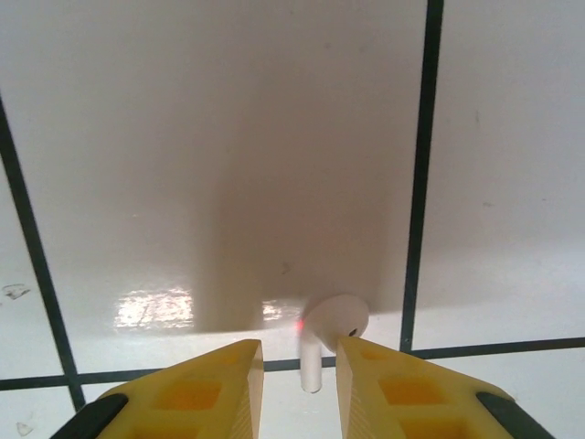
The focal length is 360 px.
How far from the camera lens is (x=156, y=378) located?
0.228 ft

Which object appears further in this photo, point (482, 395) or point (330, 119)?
point (330, 119)

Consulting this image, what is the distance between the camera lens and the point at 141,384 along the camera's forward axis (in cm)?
6.7

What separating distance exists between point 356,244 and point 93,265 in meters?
0.070

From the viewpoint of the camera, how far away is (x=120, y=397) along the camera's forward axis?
63mm

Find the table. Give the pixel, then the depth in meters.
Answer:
[228,136], 0.086 meters

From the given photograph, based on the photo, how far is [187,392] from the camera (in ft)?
0.233

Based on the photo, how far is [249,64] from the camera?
0.266ft

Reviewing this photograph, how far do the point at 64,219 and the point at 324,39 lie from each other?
7.6 cm

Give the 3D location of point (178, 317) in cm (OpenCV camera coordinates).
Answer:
(-3.2, 2.6, 10.1)

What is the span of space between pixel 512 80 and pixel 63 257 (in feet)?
0.396

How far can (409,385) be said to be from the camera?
7.0 centimetres

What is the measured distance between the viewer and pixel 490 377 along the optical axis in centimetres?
11.7

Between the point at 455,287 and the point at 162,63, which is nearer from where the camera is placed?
the point at 162,63

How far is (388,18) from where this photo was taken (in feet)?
0.263

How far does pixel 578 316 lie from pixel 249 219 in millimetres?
106

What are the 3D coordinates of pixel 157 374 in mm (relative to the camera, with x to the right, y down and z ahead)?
(-26, 30, 71)
